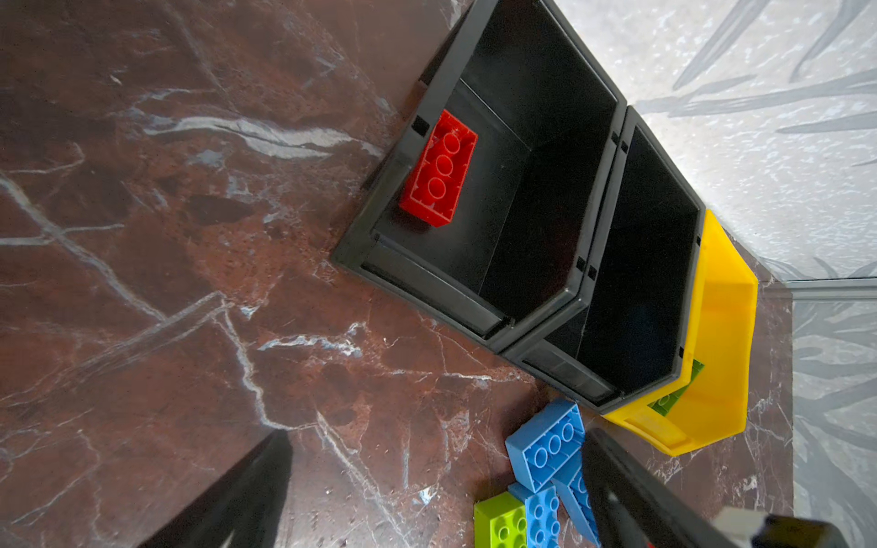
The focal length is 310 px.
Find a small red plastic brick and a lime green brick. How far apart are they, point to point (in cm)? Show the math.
Small red plastic brick: at (434, 185), depth ≈ 19.8 cm
Lime green brick: at (500, 516), depth ≈ 20.8 cm
Difference in the image plane ≈ 21.2 cm
Depth difference = 20.8 − 19.8 = 1.0 cm
Total distance = √(difference in the image plane² + depth difference²) = √(21.2² + 1.0²) = 21.2 cm
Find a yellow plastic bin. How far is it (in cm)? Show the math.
Location: (708, 413)
Edge pixels: (660, 450), (750, 270)
Size in the image = √((750 − 660)² + (450 − 270)²) = 201 px
Actual size ≈ 18.1 cm
Distance from the camera = focal length × actual size / size in the image = 310 × 18.1 / 201 = 27.9 cm
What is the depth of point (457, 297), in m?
0.177
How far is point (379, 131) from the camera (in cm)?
20.6
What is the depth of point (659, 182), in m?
0.245
